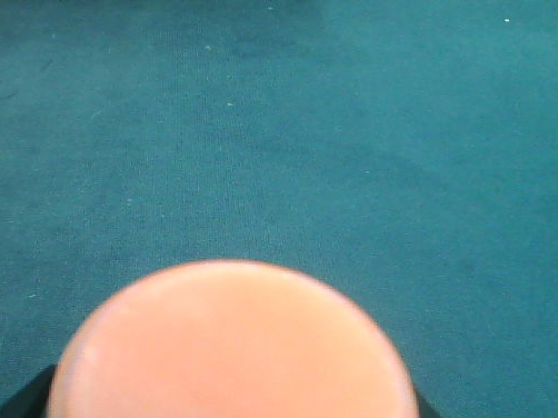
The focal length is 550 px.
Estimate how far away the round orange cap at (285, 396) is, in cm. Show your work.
Actual span ≈ 5.2 cm
Opposite edges: (49, 396), (415, 396)
Span in pixels = 415 − 49 = 366 px
Distance from the camera = focal length × actual span / span in pixels = 550 × 5.2 / 366 = 7.8 cm
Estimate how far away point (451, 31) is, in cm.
70.5
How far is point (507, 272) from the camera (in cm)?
46.0
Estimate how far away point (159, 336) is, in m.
0.08
